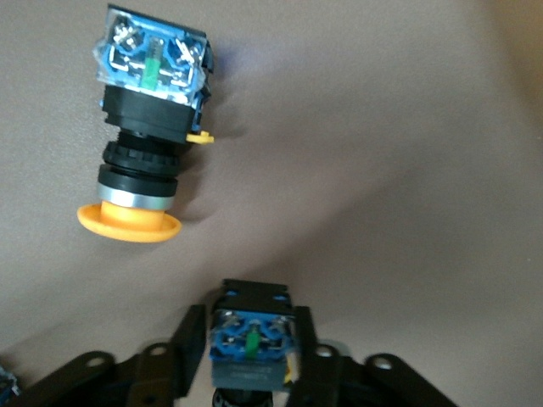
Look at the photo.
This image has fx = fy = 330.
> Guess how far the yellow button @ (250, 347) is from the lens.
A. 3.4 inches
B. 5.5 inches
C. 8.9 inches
B.
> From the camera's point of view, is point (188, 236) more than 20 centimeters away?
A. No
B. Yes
A.
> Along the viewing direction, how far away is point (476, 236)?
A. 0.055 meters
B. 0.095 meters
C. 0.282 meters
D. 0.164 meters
D.
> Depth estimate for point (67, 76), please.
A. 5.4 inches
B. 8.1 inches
A.
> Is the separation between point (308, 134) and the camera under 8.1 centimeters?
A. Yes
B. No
B.
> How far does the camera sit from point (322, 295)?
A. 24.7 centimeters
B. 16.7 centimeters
B.
